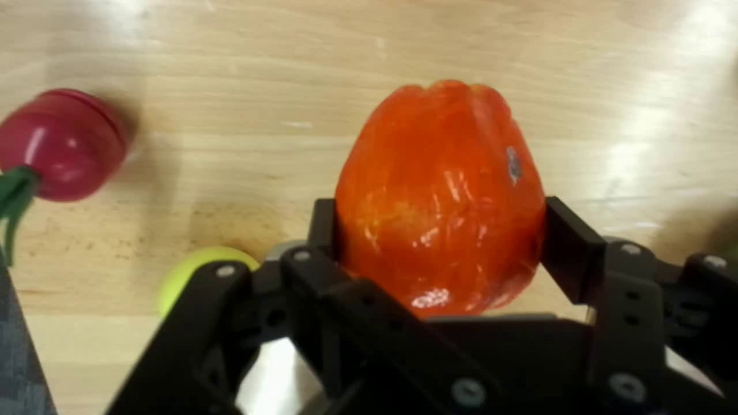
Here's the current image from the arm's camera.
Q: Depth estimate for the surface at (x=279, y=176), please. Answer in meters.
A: 0.249 meters
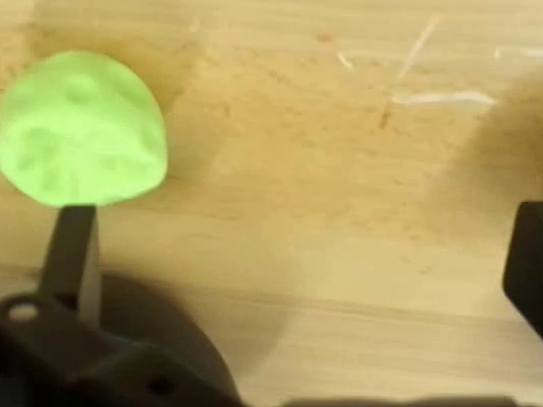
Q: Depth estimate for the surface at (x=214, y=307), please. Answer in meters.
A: 0.365 meters
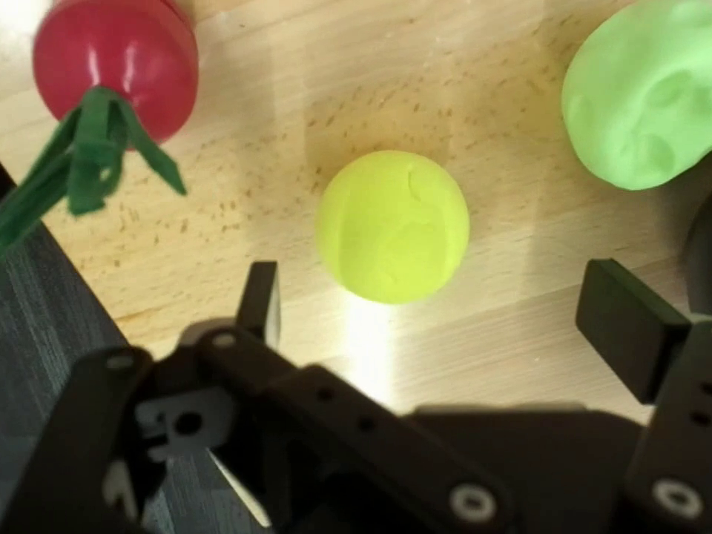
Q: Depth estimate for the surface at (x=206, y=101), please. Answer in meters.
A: 0.214 meters
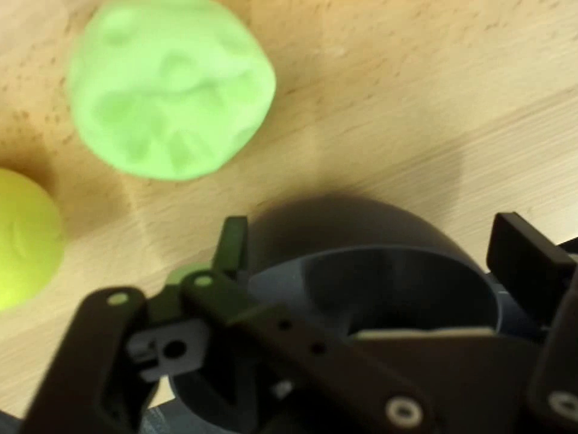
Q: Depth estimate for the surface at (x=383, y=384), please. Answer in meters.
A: 0.072 meters
